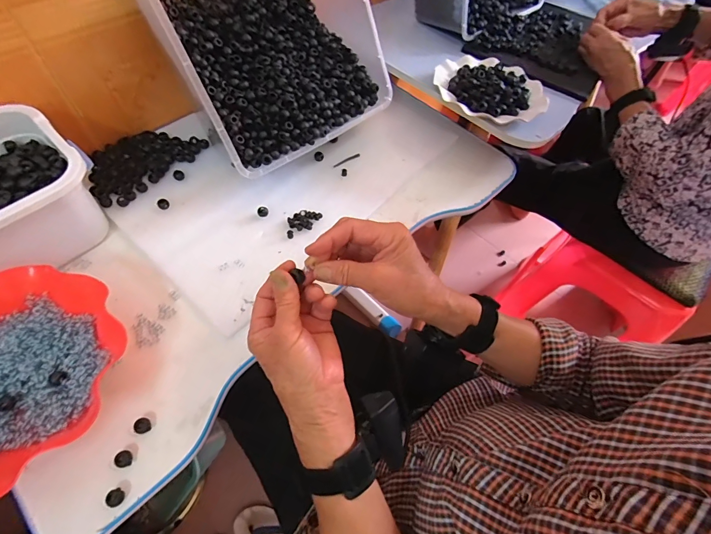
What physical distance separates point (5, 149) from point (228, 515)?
88.8 cm

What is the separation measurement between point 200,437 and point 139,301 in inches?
7.51

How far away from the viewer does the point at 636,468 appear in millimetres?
202

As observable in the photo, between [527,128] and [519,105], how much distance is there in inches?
1.73

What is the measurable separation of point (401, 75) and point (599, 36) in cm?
37.1

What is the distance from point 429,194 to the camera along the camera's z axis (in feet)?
1.96

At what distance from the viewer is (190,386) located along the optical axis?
0.42 metres

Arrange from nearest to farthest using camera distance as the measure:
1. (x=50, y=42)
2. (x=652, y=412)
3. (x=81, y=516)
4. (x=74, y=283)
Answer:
(x=652, y=412) → (x=81, y=516) → (x=74, y=283) → (x=50, y=42)

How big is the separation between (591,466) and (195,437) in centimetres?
36.4

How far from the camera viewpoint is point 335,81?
1.901ft

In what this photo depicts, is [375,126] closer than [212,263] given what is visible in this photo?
No

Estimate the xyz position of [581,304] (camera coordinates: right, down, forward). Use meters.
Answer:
(0.757, 0.125, 1.221)

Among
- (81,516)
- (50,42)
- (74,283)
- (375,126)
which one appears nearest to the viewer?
(81,516)

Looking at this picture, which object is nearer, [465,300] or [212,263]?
[465,300]

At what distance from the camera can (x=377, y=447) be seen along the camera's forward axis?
340 mm

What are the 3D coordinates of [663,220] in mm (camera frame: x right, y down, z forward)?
(531, -81, 629)

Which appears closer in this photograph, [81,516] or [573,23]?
[81,516]

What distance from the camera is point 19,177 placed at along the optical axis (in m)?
0.42

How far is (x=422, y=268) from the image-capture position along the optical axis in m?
0.33

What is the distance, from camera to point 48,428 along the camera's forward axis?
0.38m

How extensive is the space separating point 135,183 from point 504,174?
59.3 centimetres

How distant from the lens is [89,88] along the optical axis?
530 mm

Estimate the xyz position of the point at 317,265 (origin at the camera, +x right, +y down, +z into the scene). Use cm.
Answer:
(-3.5, -0.2, 33.4)
